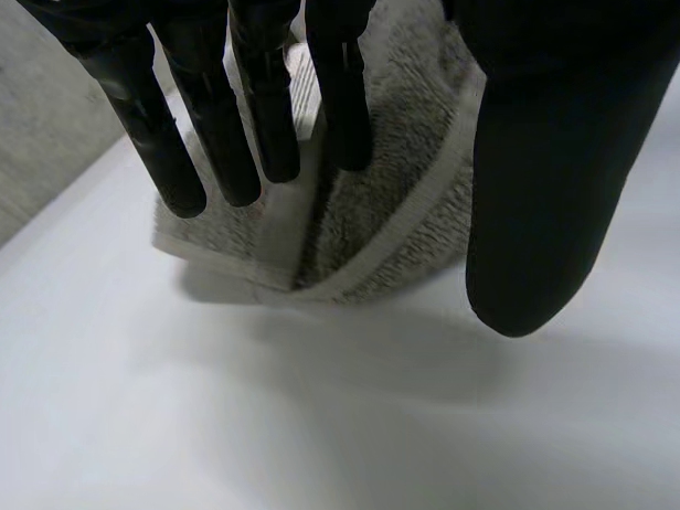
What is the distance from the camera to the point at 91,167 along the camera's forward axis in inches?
26.95

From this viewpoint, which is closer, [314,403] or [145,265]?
[314,403]

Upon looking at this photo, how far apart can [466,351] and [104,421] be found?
0.199 meters

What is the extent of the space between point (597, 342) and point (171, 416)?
0.197 meters

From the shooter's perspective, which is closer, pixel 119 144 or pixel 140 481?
pixel 140 481

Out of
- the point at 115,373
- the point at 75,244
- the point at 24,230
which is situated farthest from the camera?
the point at 24,230

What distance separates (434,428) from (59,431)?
0.723ft

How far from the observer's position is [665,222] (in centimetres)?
18.9

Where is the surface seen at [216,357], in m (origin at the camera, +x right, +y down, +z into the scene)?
(-0.067, 0.055, 0.234)

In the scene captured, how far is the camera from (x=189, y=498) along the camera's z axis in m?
0.180

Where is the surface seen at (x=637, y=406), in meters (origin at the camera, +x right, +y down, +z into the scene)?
(0.099, 0.051, 0.144)

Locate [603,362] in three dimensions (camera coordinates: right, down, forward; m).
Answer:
(0.096, 0.039, 0.157)

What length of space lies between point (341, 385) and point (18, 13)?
74.7 centimetres

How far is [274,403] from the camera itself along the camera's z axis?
0.647 ft

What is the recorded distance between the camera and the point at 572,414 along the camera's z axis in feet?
0.490

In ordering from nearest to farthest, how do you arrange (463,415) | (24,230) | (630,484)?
(630,484)
(463,415)
(24,230)

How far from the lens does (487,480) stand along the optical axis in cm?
14.4

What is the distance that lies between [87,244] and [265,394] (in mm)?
331

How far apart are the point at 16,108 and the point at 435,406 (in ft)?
2.384

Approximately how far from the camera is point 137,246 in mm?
378

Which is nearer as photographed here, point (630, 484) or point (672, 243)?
point (630, 484)

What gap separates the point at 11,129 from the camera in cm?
61.3

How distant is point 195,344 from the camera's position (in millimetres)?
248
